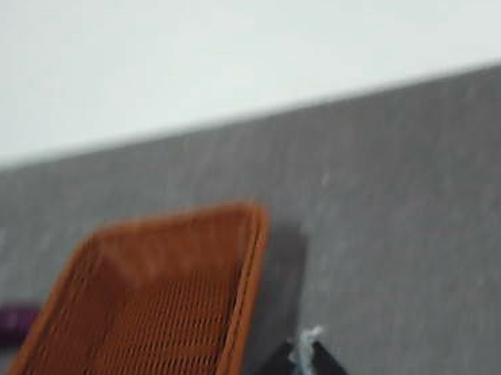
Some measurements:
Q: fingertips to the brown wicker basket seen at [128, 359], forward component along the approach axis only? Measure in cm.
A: 33.5
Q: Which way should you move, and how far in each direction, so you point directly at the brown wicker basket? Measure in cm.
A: 15.4 to the left / 21.7 down
